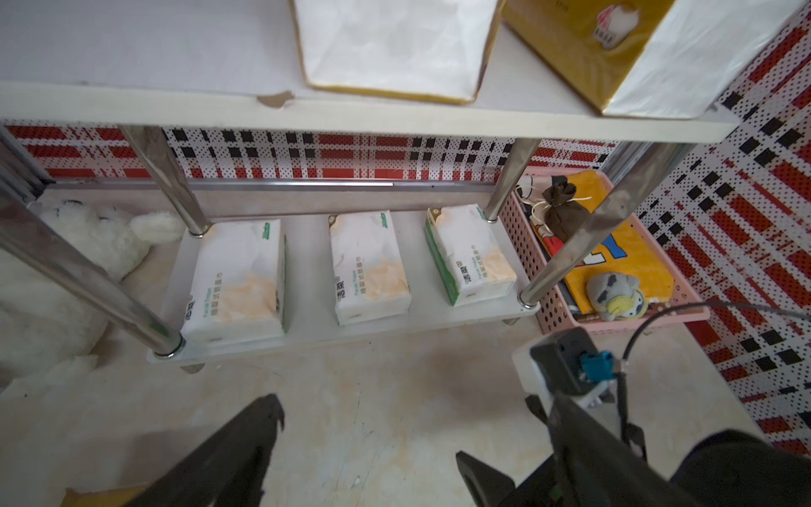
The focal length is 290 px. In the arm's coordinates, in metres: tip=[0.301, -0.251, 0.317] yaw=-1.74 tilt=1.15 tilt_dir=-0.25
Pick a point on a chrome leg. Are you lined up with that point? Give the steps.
Chrome leg: pixel (148, 140)
Where the gripper would land if lowered vertically: (362, 469)
Offset right in the image: about -0.256 m
Offset up in the image: about 0.247 m
Image right, in the arm's axes = (cos(yaw), sin(yaw)) = (cos(-1.74), sin(-1.74)) = (-0.168, -0.986)
Image up, in the arm's axes = (-sin(yaw), cos(yaw)) = (0.986, -0.168)
Move = offset right * image right + offset up * image up = -0.256 * (-0.168, -0.986) + 0.247 * (0.986, -0.168) = (0.287, 0.211) m
New position = tip + move = (0.301, -0.251) + (0.287, 0.211) = (0.588, -0.040) m
Length of the move = sqrt(0.287^2 + 0.211^2) = 0.356 m
Lined up (within 0.02 m)? 0.356 >= 0.02, so no
